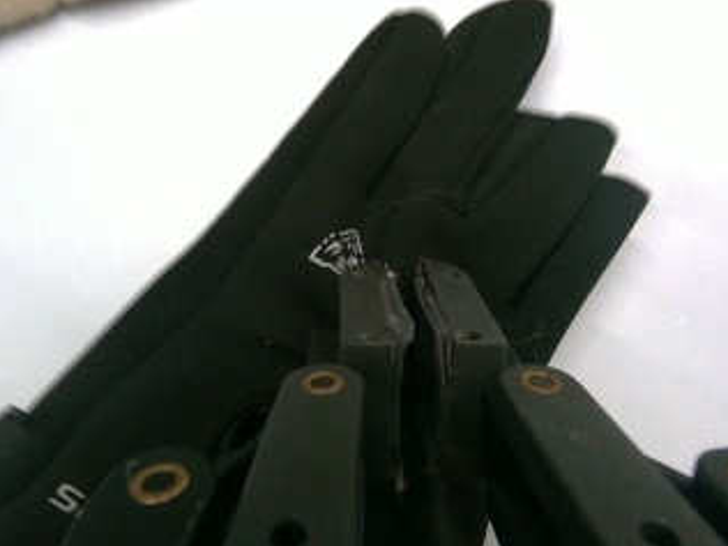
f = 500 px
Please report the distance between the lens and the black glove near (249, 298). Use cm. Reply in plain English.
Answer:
The distance from the camera to the black glove near (249, 298) comes out to 11.8 centimeters.
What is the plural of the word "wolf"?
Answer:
Wolves.
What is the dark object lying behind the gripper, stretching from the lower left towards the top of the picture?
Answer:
It is a black glove with a small white logo on it.
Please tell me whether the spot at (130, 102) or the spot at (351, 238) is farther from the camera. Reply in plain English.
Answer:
Seen from the camera, of the spot at (130, 102) and the spot at (351, 238) the further one is the spot at (130, 102).
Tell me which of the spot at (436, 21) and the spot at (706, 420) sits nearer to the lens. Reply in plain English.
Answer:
The spot at (436, 21) and the spot at (706, 420) differ in depth, and the closer of them is the spot at (706, 420).
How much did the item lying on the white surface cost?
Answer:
Can't tell from the photo.
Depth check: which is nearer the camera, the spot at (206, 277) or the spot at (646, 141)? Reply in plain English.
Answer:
Of the spot at (206, 277) and the spot at (646, 141), nearest the camera position is the spot at (206, 277).
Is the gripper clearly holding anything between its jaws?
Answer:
No, nothing visible between them.
